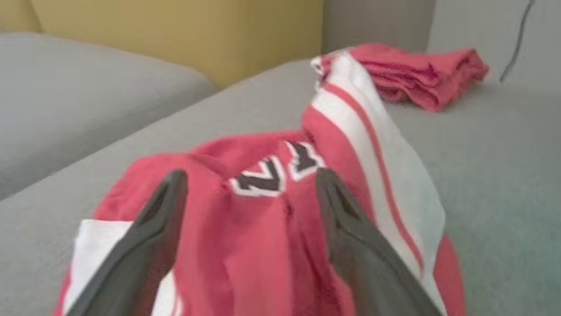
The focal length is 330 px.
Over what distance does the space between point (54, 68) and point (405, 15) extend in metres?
0.739

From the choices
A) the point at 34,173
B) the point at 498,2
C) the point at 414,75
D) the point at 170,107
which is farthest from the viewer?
the point at 498,2

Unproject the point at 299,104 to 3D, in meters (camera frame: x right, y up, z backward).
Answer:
(0.021, 0.061, -0.373)

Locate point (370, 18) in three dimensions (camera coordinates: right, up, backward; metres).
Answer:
(0.211, 0.330, -0.787)

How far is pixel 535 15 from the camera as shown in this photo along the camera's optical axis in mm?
800

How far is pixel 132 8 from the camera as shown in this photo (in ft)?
2.468

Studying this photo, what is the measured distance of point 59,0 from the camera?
965mm

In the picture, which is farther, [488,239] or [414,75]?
[414,75]

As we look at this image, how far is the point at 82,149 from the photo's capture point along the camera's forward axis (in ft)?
1.489

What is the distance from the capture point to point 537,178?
269 mm

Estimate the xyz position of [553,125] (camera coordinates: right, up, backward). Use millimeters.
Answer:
(263, 32, -332)

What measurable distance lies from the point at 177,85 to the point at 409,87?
0.399m

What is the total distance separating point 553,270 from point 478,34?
33.66 inches

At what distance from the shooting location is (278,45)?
0.702 metres

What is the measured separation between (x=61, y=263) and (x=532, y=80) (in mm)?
1050

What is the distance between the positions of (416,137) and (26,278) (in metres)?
0.314

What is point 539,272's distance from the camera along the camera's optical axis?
201 mm

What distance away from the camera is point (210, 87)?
2.142 feet

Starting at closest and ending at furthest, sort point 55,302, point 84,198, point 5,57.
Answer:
1. point 55,302
2. point 84,198
3. point 5,57

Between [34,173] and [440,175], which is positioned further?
[34,173]

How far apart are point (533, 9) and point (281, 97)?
770mm

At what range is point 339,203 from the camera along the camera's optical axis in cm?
9.0
